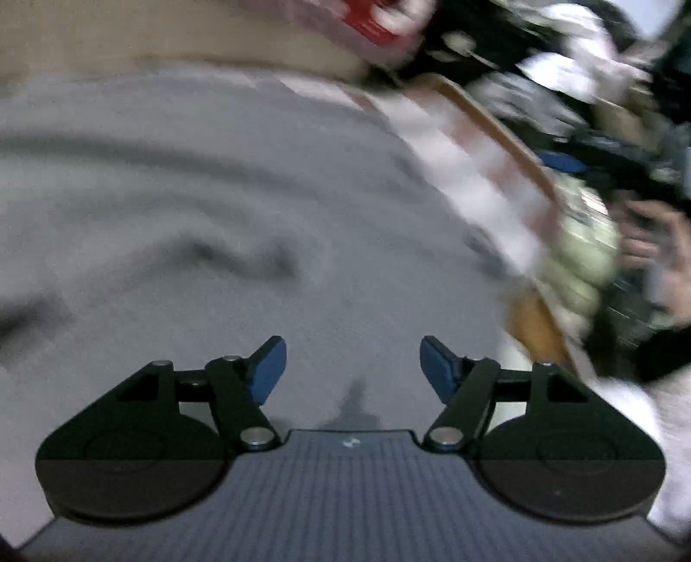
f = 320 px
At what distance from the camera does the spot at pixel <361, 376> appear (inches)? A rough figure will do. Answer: 10 inches.
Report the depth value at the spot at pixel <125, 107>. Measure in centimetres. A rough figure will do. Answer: 26 centimetres.
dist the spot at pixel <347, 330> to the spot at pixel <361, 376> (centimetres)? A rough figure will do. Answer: 4 centimetres.
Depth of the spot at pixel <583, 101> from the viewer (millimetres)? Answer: 421 millimetres.
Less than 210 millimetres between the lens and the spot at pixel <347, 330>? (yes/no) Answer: No.
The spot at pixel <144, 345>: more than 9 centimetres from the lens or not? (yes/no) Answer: Yes.
